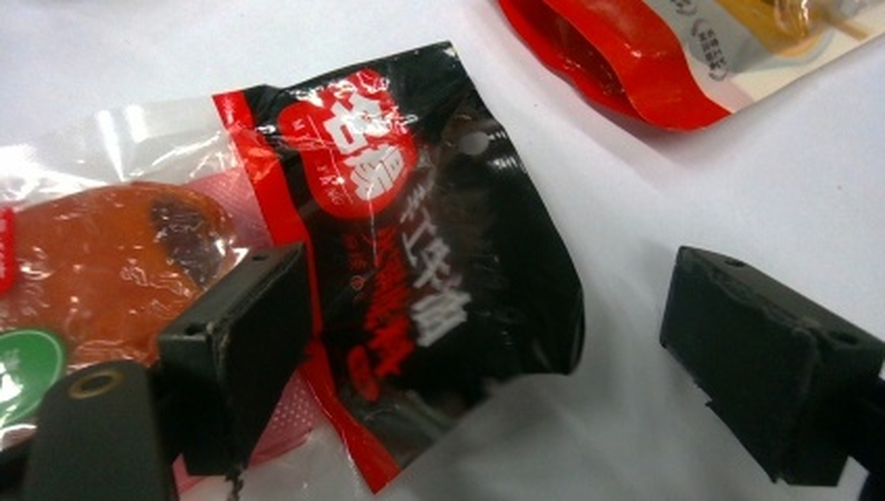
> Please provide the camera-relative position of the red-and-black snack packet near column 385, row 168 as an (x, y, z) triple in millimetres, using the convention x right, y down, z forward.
[-13, -19, 106]
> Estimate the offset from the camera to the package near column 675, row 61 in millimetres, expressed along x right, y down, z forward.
[60, -48, 116]
